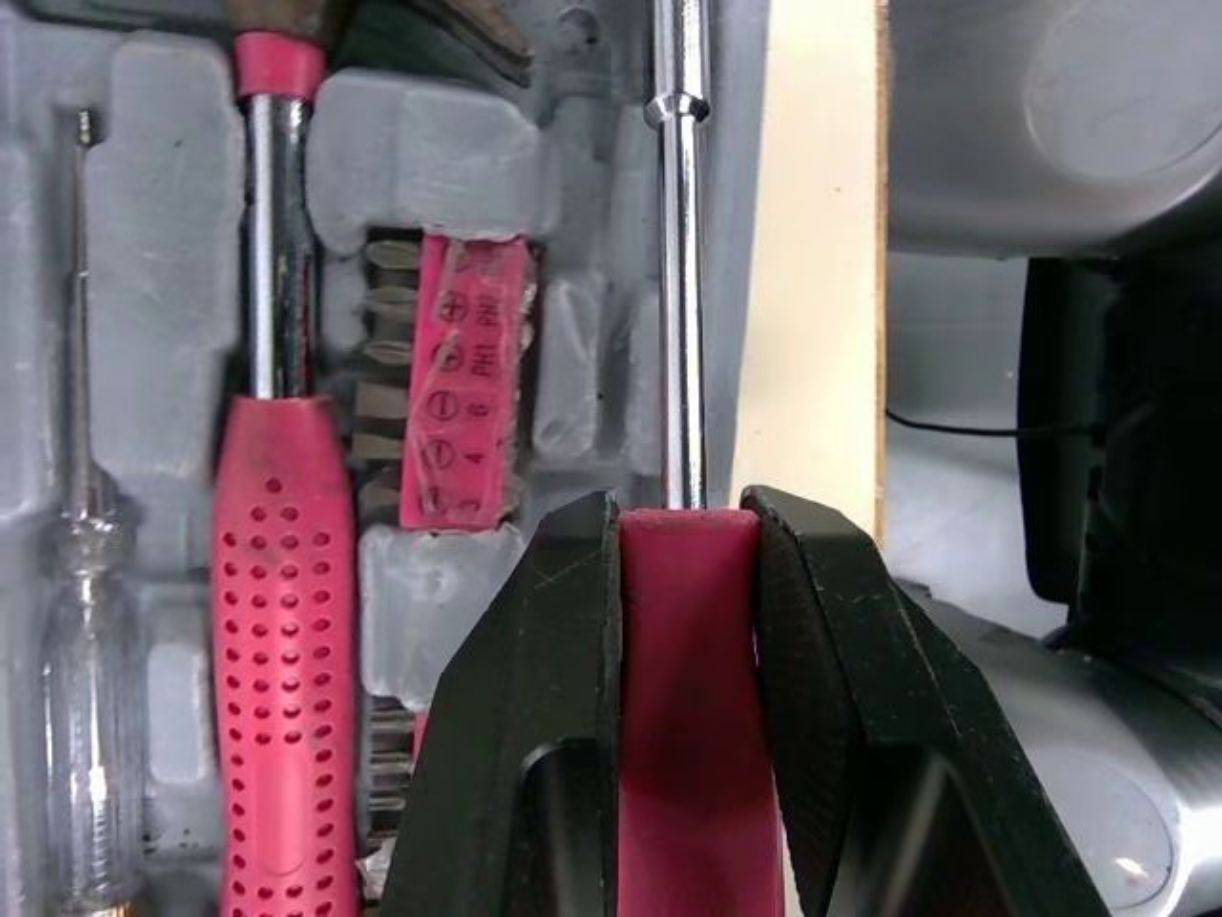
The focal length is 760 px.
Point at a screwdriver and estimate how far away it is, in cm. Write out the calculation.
Pixel: (281, 524)
Edges: (220, 460), (342, 458)
Apparent size = sqrt((342 - 220)^2 + (460 - 458)^2) = 122 px
Real size: about 1.8 cm
Depth = focal length * real size / apparent size = 760 * 1.8 / 122 = 11.2 cm
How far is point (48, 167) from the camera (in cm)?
10.6
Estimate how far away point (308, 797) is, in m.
0.12
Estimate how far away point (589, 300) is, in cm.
12.0
